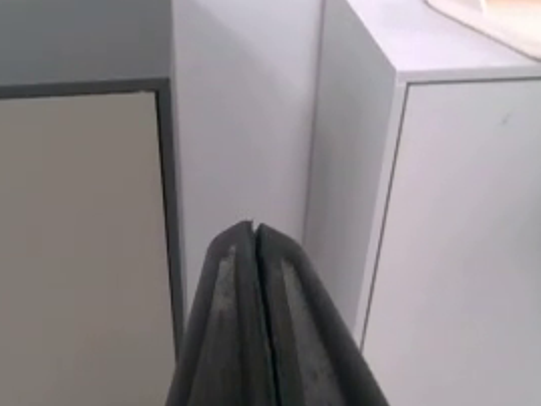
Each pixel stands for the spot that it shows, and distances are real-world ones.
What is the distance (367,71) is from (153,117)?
162 millimetres

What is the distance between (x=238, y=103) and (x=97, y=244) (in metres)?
0.253

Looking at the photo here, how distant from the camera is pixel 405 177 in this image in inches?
18.03

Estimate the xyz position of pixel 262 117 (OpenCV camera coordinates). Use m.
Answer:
(-0.009, -0.081, 0.663)

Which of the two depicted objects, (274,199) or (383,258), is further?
(274,199)

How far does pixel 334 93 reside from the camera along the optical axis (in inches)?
22.69

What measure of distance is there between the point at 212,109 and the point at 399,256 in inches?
9.90

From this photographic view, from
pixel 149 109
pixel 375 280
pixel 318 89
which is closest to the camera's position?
pixel 149 109

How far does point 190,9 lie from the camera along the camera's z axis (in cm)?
59.3

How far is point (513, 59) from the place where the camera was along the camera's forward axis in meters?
0.435

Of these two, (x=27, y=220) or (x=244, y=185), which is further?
(x=244, y=185)

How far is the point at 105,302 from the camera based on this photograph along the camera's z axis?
47.6 centimetres

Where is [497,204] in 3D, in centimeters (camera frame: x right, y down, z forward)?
(15.8, 0.2, 48.4)

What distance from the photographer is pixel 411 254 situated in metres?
0.495

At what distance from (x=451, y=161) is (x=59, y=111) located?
10.01 inches

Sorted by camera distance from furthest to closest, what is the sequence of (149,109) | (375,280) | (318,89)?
(318,89) > (375,280) > (149,109)

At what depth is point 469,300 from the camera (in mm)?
532

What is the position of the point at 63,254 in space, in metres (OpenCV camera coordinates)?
(-0.144, 0.036, 0.449)

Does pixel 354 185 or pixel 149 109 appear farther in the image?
pixel 354 185

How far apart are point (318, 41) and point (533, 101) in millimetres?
236

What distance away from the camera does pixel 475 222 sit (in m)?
0.490

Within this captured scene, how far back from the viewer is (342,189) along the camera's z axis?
0.553m

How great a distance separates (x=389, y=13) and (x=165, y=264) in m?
0.245
